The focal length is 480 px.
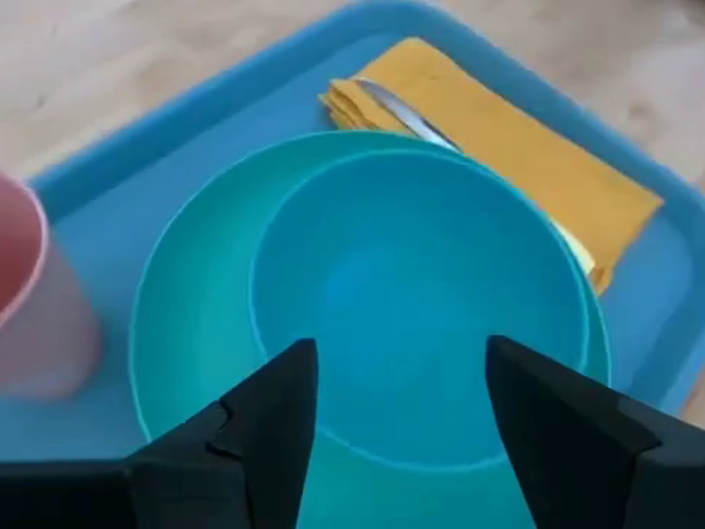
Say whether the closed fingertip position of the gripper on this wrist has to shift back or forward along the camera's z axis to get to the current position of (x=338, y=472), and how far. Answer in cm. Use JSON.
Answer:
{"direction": "forward", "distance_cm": 12.5}

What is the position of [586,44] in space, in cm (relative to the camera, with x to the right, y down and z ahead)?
(22.1, -20.7, 44.8)

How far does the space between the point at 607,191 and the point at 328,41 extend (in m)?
0.241

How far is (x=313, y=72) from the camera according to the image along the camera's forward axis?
0.372m

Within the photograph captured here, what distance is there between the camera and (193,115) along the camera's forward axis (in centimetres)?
31.7

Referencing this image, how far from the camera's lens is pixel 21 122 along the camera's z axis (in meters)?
0.316

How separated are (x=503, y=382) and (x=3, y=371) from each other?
0.603ft

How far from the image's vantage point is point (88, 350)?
23.3cm

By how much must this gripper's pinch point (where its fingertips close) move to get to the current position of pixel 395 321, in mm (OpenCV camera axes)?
(15, 12, 164)

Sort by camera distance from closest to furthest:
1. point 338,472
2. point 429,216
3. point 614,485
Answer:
point 614,485
point 338,472
point 429,216

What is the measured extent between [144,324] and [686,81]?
50.9 centimetres

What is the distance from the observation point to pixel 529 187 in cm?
34.6

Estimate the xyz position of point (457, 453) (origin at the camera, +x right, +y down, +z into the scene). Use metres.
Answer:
(0.046, 0.082, 0.205)

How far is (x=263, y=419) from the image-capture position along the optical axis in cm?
6.9

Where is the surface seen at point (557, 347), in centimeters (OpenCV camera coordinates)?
(10.1, 4.1, 23.3)

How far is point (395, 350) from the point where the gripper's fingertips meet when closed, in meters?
0.159

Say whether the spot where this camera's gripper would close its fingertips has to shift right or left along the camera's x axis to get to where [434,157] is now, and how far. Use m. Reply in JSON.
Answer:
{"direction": "right", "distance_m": 0.033}

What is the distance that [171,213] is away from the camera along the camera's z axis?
0.979ft

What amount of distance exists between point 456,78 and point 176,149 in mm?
225

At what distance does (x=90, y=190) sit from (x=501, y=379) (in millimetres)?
281

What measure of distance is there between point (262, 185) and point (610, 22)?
405mm

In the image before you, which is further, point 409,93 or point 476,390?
point 409,93

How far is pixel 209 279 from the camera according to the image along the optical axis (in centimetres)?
27.1

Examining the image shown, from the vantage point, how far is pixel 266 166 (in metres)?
0.297

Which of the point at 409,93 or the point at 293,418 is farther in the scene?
the point at 409,93

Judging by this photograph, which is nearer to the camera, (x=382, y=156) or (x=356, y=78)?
(x=382, y=156)

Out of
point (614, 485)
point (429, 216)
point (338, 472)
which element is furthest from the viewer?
point (429, 216)
